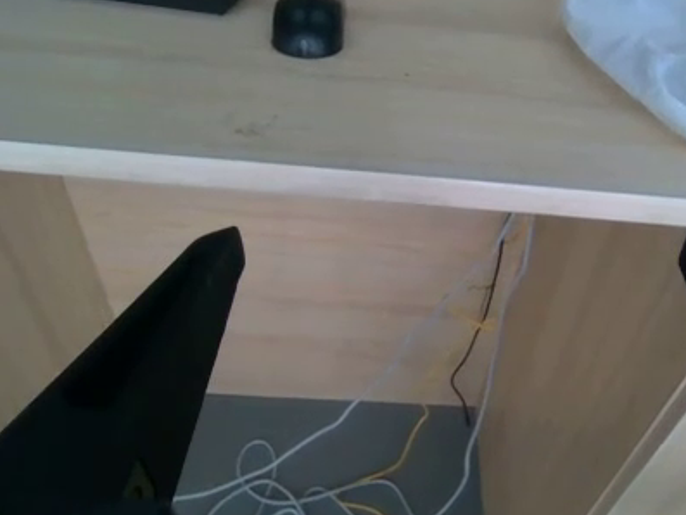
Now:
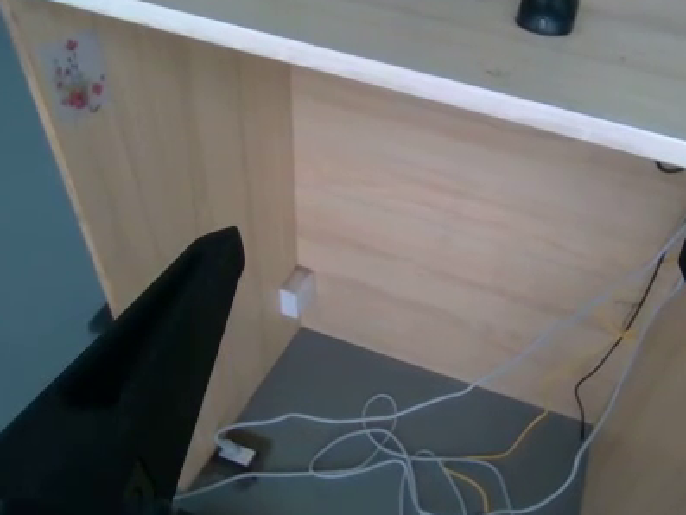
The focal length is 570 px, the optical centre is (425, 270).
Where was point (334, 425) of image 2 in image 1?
[209, 496]
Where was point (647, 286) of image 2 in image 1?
[495, 267]
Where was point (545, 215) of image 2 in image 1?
[378, 220]
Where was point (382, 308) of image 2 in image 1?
[231, 351]
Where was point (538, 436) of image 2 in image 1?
[426, 435]
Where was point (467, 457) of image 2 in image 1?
[360, 480]
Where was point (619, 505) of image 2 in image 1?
[516, 493]
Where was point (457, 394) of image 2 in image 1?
[338, 421]
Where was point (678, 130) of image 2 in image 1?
[479, 167]
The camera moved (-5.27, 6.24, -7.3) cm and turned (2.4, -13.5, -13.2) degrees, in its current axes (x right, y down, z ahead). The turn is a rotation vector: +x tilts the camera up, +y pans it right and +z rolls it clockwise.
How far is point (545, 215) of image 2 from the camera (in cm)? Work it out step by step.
Match in image 1: (378, 220)
Lens distortion: small
With the camera's turn undone = (378, 220) rotated by (-2.4, 13.5, 13.2) degrees = (522, 250)
Parallax in y = 250 - 215 = 35 px
Pixels from centre = 250 - 270 = -20 px
Depth = (focal length * move down - pixels from centre * move ahead) / parallax = (570 * 6.24 - (-20) * (-7.3)) / 35 = (3556.8 - 146) / 35 = 3410.8 / 35 = 97.5 cm
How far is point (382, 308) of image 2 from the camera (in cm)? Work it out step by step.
Match in image 1: (231, 351)
Lens distortion: small
With the camera's turn undone = (231, 351) rotated by (-2.4, 13.5, 13.2) degrees = (355, 341)
Parallax in y = 341 - 308 = 33 px
Pixels from centre = 341 - 270 = 71 px
Depth = (focal length * move down - pixels from centre * move ahead) / parallax = (570 * 6.24 - 71 * (-7.3)) / 33 = (3556.8 - (-518.3)) / 33 = 4075.1 / 33 = 123.5 cm
